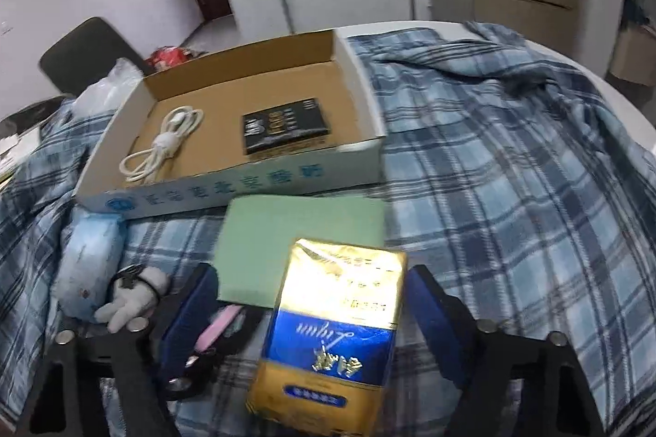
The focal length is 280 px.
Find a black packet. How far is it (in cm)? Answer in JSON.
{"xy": [285, 129], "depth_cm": 20.0}
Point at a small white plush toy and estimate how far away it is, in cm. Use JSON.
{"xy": [135, 298], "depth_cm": 13.5}
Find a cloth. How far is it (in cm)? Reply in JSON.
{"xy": [517, 169], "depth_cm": 15.4}
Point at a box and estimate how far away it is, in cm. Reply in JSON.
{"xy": [236, 187], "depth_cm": 17.4}
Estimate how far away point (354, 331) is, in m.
0.091
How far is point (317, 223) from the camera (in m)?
0.159
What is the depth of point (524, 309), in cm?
10.7
